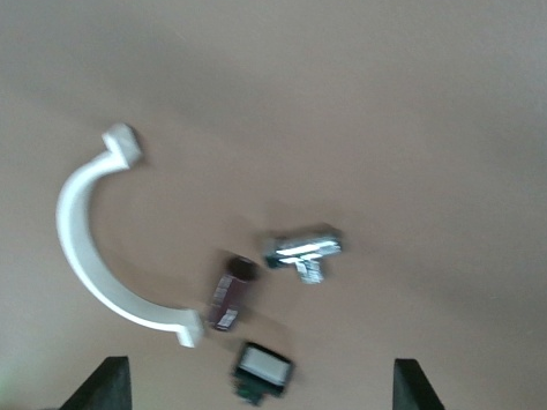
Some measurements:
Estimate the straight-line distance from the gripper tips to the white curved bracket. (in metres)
about 0.240 m
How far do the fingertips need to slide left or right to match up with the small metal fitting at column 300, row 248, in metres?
0.018 m to the right
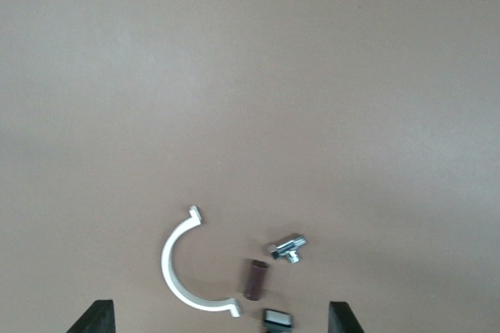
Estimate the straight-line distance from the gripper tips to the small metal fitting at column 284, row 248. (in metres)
about 0.448 m
